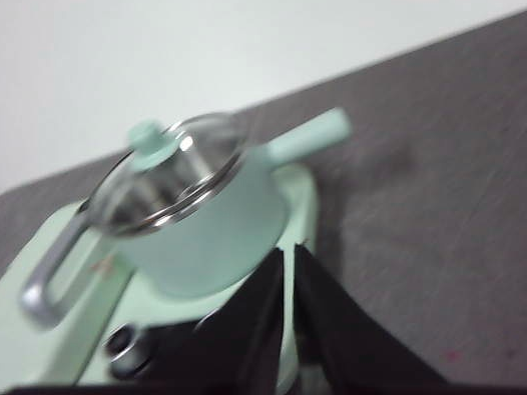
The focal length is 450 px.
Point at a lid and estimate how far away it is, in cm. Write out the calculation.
Pixel: (181, 164)
Edge pixels: (89, 198), (245, 138)
Apparent span = √((245 - 89)² + (198 - 138)²) = 167 px
Real span ≈ 15.4 cm
Distance from the camera = focal length · real span / apparent span = 450 · 15.4 / 167 = 41.5 cm
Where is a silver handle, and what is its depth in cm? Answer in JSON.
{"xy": [45, 312], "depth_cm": 37.7}
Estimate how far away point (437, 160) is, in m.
0.484
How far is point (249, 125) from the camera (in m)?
0.767
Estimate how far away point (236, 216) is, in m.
0.364
